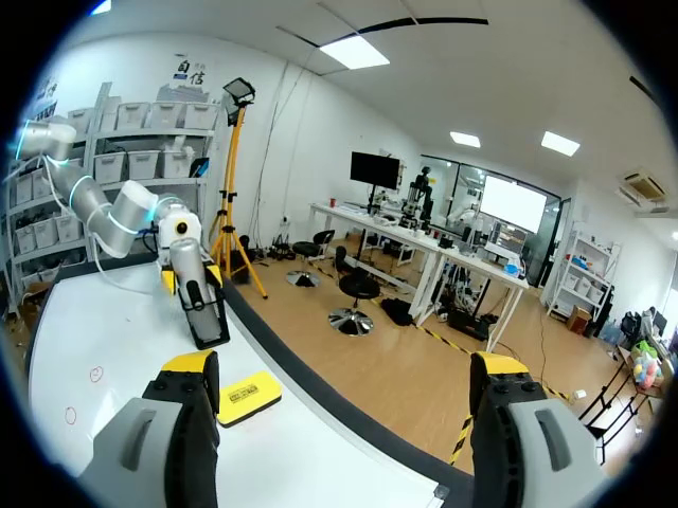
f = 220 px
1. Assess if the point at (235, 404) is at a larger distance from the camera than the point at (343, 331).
nope
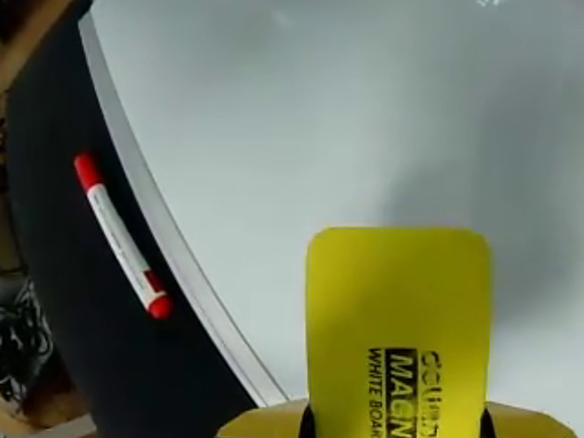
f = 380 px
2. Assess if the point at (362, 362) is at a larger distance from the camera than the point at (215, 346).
nope
